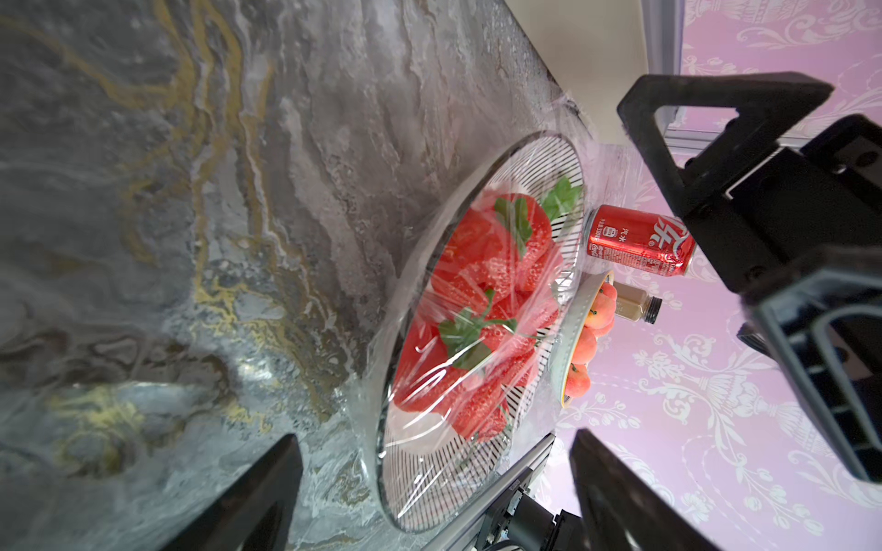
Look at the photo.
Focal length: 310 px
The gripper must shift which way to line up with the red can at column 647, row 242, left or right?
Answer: right
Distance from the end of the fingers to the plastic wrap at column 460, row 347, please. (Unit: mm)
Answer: 37 mm
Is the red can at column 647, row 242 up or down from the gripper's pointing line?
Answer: down
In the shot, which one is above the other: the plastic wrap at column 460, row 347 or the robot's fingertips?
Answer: the plastic wrap at column 460, row 347
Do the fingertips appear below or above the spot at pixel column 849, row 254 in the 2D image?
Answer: below
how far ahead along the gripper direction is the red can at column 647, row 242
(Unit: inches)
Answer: 10.8 in
